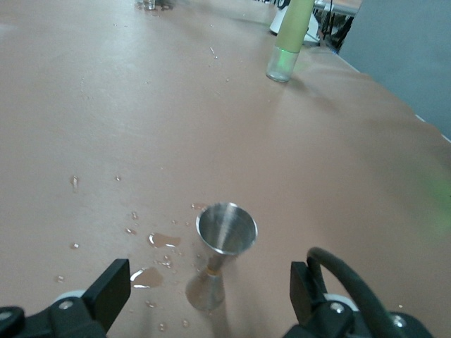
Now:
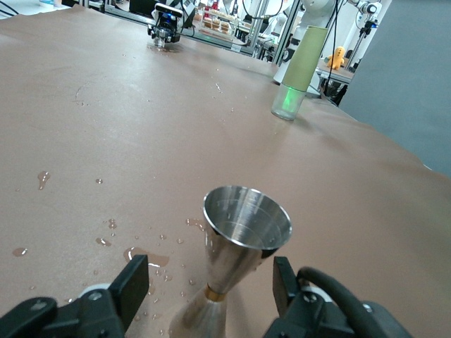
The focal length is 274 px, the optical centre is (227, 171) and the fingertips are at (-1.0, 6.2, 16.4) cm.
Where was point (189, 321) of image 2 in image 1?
[198, 287]
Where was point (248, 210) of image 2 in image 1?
[230, 217]
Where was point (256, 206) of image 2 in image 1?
[236, 215]
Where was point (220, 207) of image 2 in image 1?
[209, 218]
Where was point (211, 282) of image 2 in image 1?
[209, 264]
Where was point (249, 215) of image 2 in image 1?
[231, 220]
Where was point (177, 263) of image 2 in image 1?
[187, 242]
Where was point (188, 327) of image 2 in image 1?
[197, 291]
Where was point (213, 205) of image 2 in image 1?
[204, 217]
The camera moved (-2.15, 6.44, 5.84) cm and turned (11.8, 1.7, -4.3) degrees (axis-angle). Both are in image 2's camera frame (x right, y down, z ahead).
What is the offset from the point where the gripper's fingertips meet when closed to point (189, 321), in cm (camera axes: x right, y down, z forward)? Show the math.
Same point in image 1: (198, 287)
Lens distortion: small
Corrected for the turn = (198, 287) rotated by (-11.8, -1.7, 4.3) degrees = (174, 358)
Parallax in y = 358 - 321 = 37 px
Pixels from centre = 358 - 171 = 187 px
Depth = (focal length * move down - pixels from centre * move ahead) / parallax = (274 * 6.44 - 187 * 5.84) / 37 = (1764.56 - 1092.08) / 37 = 672.48 / 37 = 18.2 cm
Right of the camera = (x - centre x) * depth / focal length = (189 - 227) * 18.2 / 274 = -2.5 cm
Down from the camera = (y - centre y) * depth / focal length = (321 - 171) * 18.2 / 274 = 10.0 cm
Offset = (right, down, depth) - fingertips = (-2.5, 10.0, 18.2) - (-1.0, 6.2, 16.4) = (-1.5, 3.8, 1.8) cm
Between the fingers? no
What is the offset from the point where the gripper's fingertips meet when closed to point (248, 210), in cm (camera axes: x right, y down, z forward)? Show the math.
Same point in image 1: (230, 217)
Lens distortion: small
Corrected for the turn = (230, 217) rotated by (-11.8, -1.7, 4.3) degrees = (216, 278)
Parallax in y = 278 - 210 = 68 px
Pixels from centre = 278 - 171 = 107 px
Depth = (focal length * move down - pixels from centre * move ahead) / parallax = (274 * 6.44 - 107 * 5.84) / 68 = (1764.56 - 624.88) / 68 = 1139.68 / 68 = 16.8 cm
Right of the camera = (x - centre x) * depth / focal length = (248 - 227) * 16.8 / 274 = 1.3 cm
Down from the camera = (y - centre y) * depth / focal length = (210 - 171) * 16.8 / 274 = 2.4 cm
Offset = (right, down, depth) - fingertips = (1.3, 2.4, 16.8) - (-1.0, 6.2, 16.4) = (2.3, -3.8, 0.4) cm
Between the fingers? no
